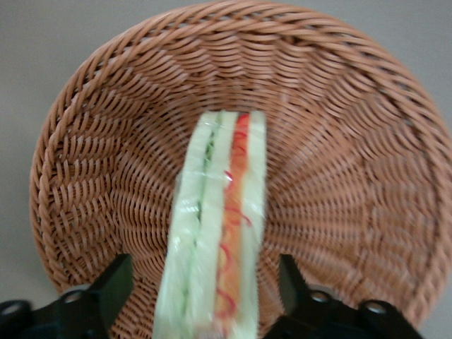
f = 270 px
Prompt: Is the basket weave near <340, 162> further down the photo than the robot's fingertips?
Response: no

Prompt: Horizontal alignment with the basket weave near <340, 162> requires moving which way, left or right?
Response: right

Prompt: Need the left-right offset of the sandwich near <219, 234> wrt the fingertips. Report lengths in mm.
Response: 8 right

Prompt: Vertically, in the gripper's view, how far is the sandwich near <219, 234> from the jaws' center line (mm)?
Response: 25 up

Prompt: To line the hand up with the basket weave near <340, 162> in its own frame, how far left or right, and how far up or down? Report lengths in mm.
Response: 99 right and 52 up

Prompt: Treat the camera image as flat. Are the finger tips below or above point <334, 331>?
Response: above

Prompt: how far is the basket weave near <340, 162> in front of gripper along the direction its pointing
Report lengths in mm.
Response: 57

